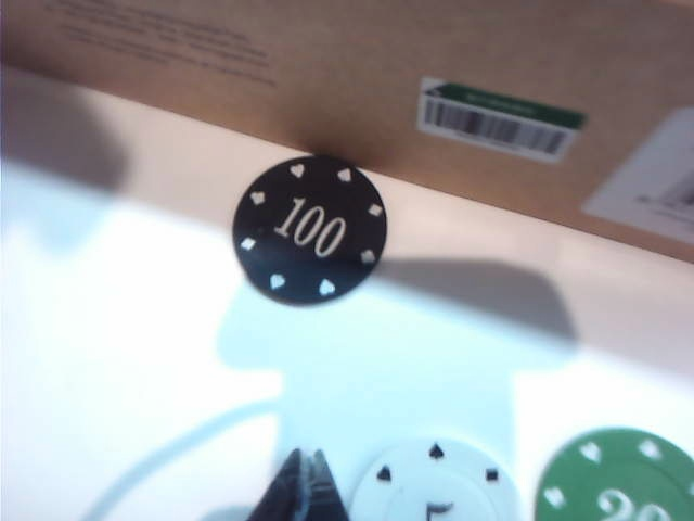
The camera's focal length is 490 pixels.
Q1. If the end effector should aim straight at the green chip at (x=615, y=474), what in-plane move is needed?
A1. 6.5 centimetres to the right, then 1.3 centimetres down

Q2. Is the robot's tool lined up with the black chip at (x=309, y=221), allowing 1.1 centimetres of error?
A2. no

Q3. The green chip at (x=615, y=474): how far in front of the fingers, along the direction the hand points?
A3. 0.5 centimetres

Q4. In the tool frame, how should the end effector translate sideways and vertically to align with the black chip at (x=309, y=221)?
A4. 0.3 centimetres to the left, then 2.5 centimetres up

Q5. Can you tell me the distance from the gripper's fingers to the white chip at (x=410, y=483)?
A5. 2.8 centimetres

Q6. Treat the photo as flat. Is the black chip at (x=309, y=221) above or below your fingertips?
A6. above

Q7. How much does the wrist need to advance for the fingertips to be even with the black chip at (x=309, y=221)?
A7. 4.8 centimetres

